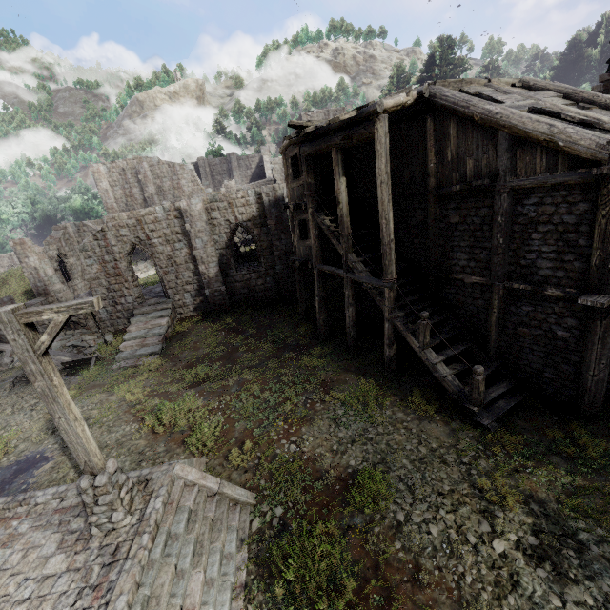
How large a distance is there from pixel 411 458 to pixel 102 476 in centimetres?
738

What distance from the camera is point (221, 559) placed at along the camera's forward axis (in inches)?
256

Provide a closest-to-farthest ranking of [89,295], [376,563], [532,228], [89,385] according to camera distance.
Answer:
[376,563] < [532,228] < [89,385] < [89,295]

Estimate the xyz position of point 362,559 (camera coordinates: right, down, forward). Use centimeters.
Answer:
(117, 519, 621)

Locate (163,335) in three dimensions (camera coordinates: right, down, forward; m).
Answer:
(-8.56, 1.81, 18.44)

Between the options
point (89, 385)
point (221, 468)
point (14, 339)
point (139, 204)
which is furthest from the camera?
point (139, 204)

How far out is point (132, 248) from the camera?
19.5 metres

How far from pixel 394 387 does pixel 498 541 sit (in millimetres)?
5427

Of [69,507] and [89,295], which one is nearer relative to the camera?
[69,507]

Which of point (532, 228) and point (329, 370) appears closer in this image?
point (532, 228)

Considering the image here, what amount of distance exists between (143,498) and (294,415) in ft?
16.9

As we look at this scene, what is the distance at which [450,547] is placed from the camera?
6328 mm

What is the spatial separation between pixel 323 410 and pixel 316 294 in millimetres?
6093

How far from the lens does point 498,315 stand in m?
9.70

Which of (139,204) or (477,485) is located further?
(139,204)

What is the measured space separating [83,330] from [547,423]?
2474 cm

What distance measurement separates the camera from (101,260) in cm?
1945

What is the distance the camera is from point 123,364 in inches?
659

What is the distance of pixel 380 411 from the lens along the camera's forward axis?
10.3m

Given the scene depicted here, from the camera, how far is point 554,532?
628cm

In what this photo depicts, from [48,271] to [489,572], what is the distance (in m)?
30.8

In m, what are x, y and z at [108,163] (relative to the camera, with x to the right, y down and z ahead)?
(-22.57, -16.23, 34.97)

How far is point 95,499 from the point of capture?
6078 mm
